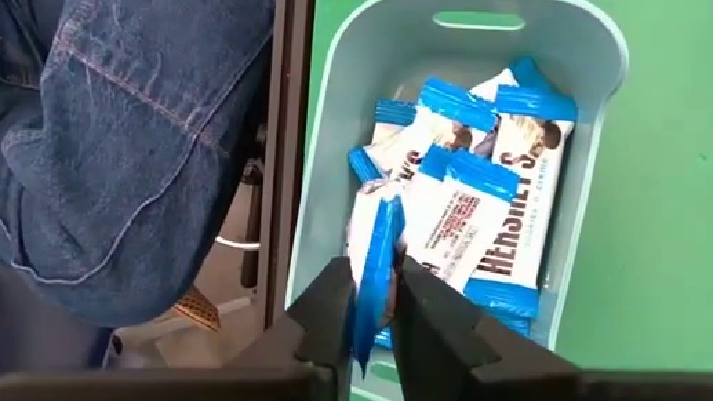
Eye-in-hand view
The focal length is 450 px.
Which is the more distant of the spot at (203,42) and the blue-white candy near (375,265)? Format: JSON
Answer: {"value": "spot at (203,42)"}
Which is the more distant of the spot at (593,211) and the spot at (581,181)? Format: JSON
Answer: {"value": "spot at (593,211)"}
Which is the more distant of the pale tray near (590,161) and the spot at (392,368)? Format: JSON
Answer: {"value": "spot at (392,368)"}
Which is the more distant of the spot at (302,135) and the spot at (468,123)? Format: JSON
Answer: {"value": "spot at (302,135)"}
If I'm looking through this camera, how far away is the spot at (457,279) in metres? Round it. Format: JSON
Answer: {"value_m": 0.19}
How far are the blue-white candy near (375,265) and the spot at (593,211) from each other in metres? Round it. Format: JSON
Answer: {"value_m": 0.15}
Distance, the spot at (457,279) to the pale tray near (590,161) in metres? Round it. Format: JSON
Answer: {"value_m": 0.07}
